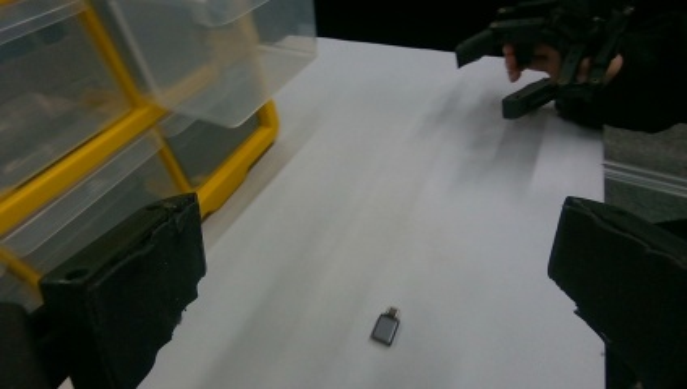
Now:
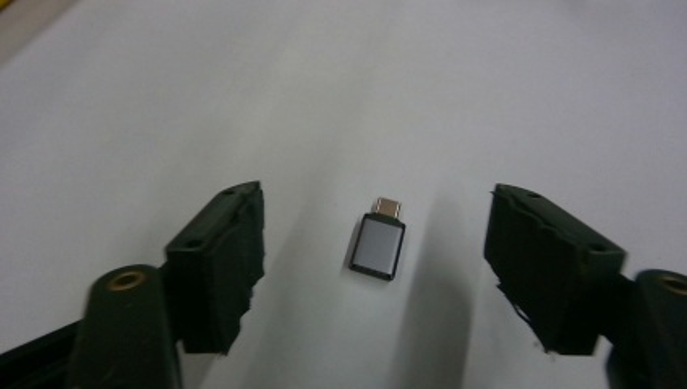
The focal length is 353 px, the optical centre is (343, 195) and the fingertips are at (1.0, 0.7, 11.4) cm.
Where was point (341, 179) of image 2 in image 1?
[372, 295]
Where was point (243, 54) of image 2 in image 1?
[331, 226]
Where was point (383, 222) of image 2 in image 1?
[389, 318]
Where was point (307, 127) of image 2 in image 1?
[358, 267]
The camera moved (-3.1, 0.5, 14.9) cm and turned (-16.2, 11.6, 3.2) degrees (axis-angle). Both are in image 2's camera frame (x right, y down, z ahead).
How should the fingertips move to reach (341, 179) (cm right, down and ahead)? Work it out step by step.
Match in image 1: (372, 295)
Lens distortion: small
With the camera's turn undone = (372, 295) rotated by (16.2, -11.6, -3.2) degrees = (303, 193)
Parallax in x = 303 − 341 = -38 px
Pixels from centre = 303 − 343 = -40 px
Depth = (focal length × move right − pixels from centre × move ahead) ÷ parallax = (353 × (-3.1) − (-40) × 14.9) ÷ (-38) = (-1094.3 − (-596)) ÷ (-38) = -498.3 ÷ (-38) = 13.1 cm
Right of the camera = (x − centre x) × depth ÷ focal length = (341 − 343) × 13.1 ÷ 353 = -0.1 cm
Down from the camera = (y − centre y) × depth ÷ focal length = (179 − 195) × 13.1 ÷ 353 = -0.6 cm
From the fingertips = (right, down, depth) − fingertips = (-0.1, -0.6, 13.1) − (1.0, 0.7, 11.4) = (-1.1, -1.3, 1.7) cm
Between the fingers? no
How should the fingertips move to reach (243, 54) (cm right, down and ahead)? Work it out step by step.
Match in image 1: (331, 226)
Lens distortion: small
With the camera's turn undone = (331, 226) rotated by (16.2, -11.6, -3.2) degrees = (256, 127)
Parallax in y = 127 − 54 = 73 px
Pixels from centre = 127 − 195 = -68 px
Depth = (focal length × move down − pixels from centre × move ahead) ÷ parallax = (353 × 0.5 − (-68) × 14.9) ÷ 73 = (176.5 − (-1013.2)) ÷ 73 = 1189.7 ÷ 73 = 16.3 cm
Right of the camera = (x − centre x) × depth ÷ focal length = (243 − 343) × 16.3 ÷ 353 = -4.6 cm
Down from the camera = (y − centre y) × depth ÷ focal length = (54 − 195) × 16.3 ÷ 353 = -6.5 cm
From the fingertips = (right, down, depth) − fingertips = (-4.6, -6.5, 16.3) − (1.0, 0.7, 11.4) = (-5.6, -7.2, 4.9) cm
Between the fingers? no
